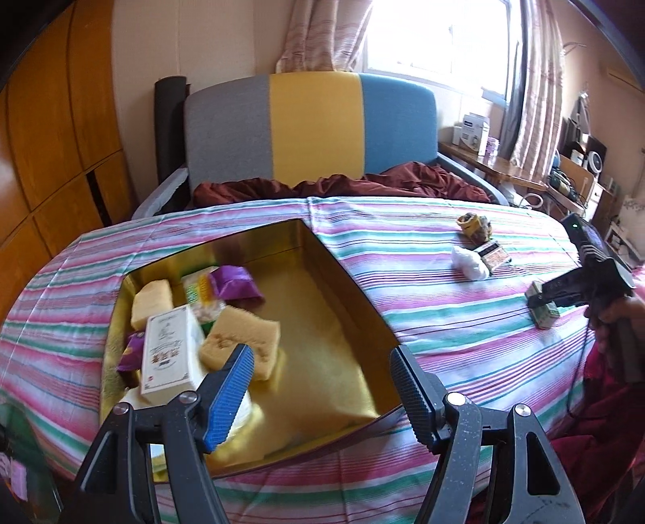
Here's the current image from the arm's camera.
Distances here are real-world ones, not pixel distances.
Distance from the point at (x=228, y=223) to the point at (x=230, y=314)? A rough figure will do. About 11 inches
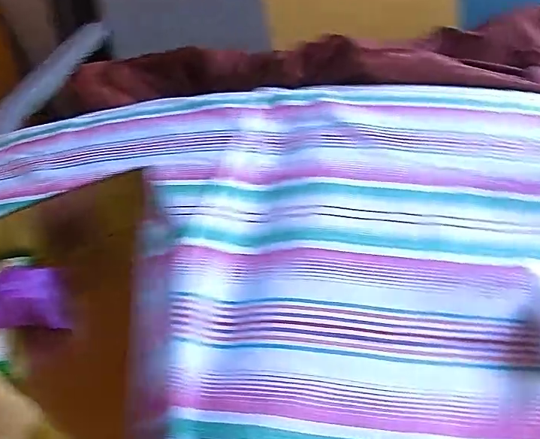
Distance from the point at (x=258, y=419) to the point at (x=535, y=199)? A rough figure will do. About 10 inches
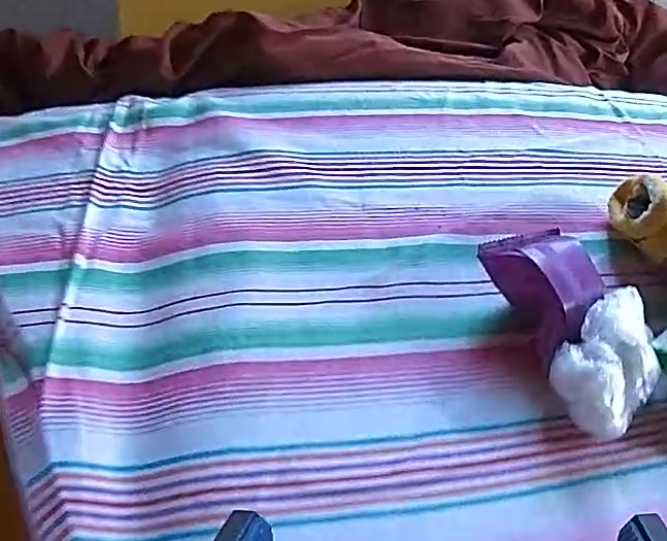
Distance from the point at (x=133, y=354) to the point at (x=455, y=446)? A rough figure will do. About 6 inches
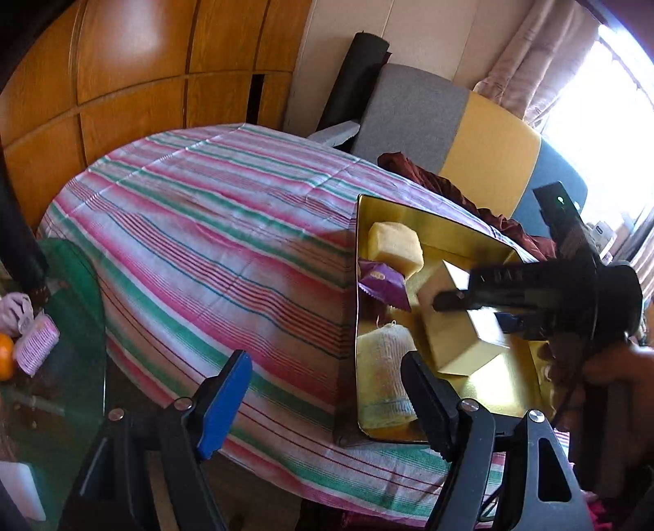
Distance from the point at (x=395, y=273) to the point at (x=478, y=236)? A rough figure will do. About 7 inches
